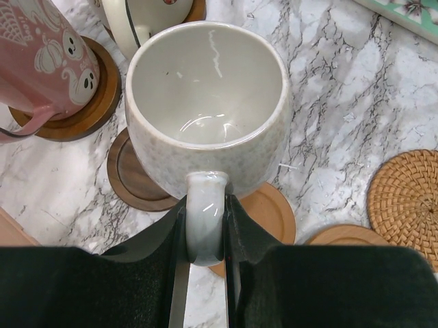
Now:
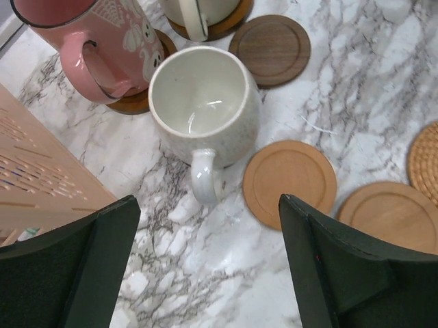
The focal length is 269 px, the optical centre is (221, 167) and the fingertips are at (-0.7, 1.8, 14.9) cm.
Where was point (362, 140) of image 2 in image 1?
[322, 176]
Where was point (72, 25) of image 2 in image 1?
out of view
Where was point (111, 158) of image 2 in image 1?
[35, 195]
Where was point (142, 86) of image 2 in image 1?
[70, 110]
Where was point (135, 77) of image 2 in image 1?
[60, 101]
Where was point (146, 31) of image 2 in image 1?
[70, 47]
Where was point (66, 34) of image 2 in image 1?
out of view
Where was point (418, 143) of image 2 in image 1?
[378, 180]
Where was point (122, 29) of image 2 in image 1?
[30, 47]
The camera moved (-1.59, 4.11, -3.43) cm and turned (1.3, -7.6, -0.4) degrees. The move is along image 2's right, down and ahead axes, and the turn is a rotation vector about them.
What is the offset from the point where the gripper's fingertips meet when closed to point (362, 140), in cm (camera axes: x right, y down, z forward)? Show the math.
Match in image 1: (322, 176)
Lens distortion: small
Without the rotation = (322, 176) rotated by (-1.3, 7.6, 0.4) degrees = (365, 184)
Parallax in y = 184 - 140 = 44 px
Pixels from centre = 184 - 167 = 17 px
Depth = (focal length * move down - pixels from centre * move ahead) / parallax = (269 * 4.11 - 17 * (-3.43)) / 44 = (1105.59 - (-58.31)) / 44 = 1163.9 / 44 = 26.5 cm
Right of the camera ~ 14.0 cm
Down from the camera ~ -2.7 cm
Offset = (right, down, depth) - fingertips = (14.0, -2.7, 26.5) - (-0.7, 1.8, 14.9) = (14.7, -4.5, 11.6) cm
Is that point where the fingertips would close? no
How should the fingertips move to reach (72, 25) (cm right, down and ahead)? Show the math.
Match in image 1: out of view, so can't triangulate
Estimated depth ~ 19.4 cm
Right of the camera ~ -10.9 cm
Down from the camera ~ -10.4 cm
Offset = (right, down, depth) - fingertips = (-10.9, -10.4, 19.4) - (-0.7, 1.8, 14.9) = (-10.2, -12.2, 4.5) cm
Is that point where the fingertips would close? no
